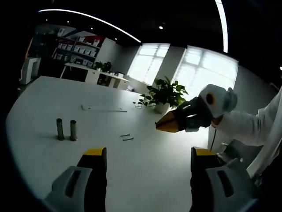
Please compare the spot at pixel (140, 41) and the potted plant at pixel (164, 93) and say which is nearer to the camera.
the potted plant at pixel (164, 93)
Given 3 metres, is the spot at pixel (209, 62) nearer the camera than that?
yes
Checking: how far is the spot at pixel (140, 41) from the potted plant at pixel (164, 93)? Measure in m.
4.04 metres
